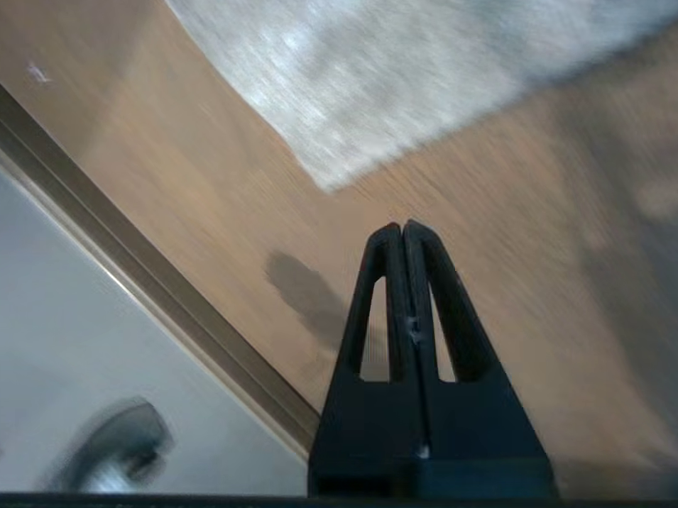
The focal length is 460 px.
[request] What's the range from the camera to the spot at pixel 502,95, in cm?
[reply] 23.9 centimeters
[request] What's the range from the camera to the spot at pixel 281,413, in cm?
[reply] 75.4 centimeters
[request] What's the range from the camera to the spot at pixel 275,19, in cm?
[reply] 29.3 centimeters
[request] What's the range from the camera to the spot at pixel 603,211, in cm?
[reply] 25.3 centimeters
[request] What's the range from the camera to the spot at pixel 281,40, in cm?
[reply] 30.1 centimeters
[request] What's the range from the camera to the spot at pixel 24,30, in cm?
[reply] 50.6 centimeters
